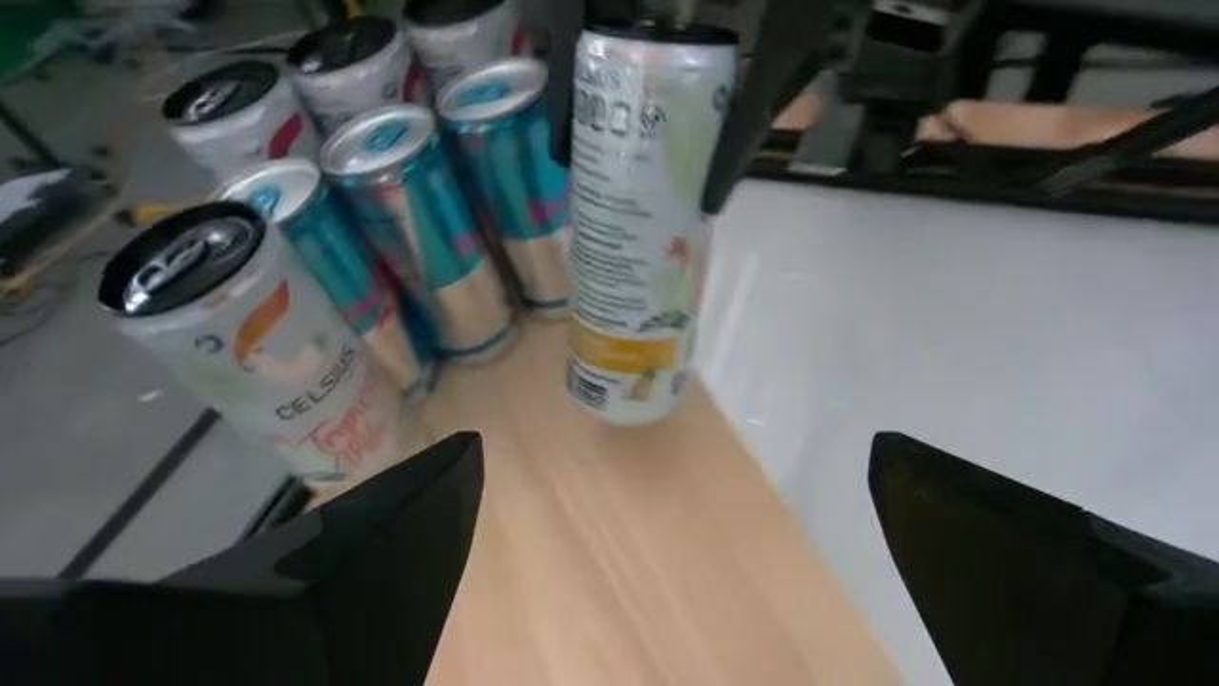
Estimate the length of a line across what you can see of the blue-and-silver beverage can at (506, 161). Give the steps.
True size: about 13.2 cm
Edges: (487, 67), (536, 311)
Size in pixels = sqrt((536 - 487)^2 + (311 - 67)^2) = 249 px
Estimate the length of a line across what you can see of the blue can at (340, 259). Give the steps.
True size: about 12.5 cm
Edges: (253, 168), (435, 358)
Size in pixels = sqrt((435 - 253)^2 + (358 - 168)^2) = 263 px
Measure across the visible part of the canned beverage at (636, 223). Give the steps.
True size: about 4.8 cm
Edges: (574, 219), (705, 228)
Size in pixels = sqrt((705 - 574)^2 + (228 - 219)^2) = 131 px
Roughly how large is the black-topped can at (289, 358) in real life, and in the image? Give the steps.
True size: about 12.2 cm
Edges: (142, 233), (396, 448)
Size in pixels = sqrt((396 - 142)^2 + (448 - 233)^2) = 333 px
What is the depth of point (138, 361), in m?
1.937
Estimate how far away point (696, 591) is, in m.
0.257
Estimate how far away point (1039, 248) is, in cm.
52.8
